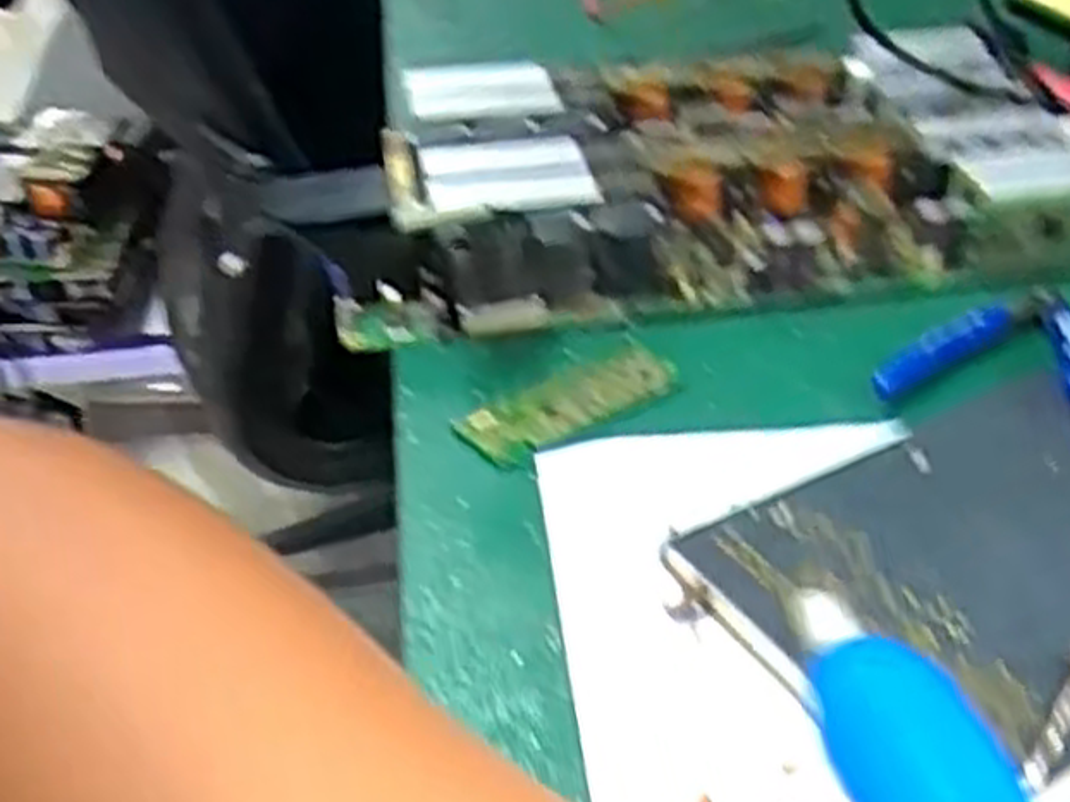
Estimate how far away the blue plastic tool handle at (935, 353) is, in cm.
49.4
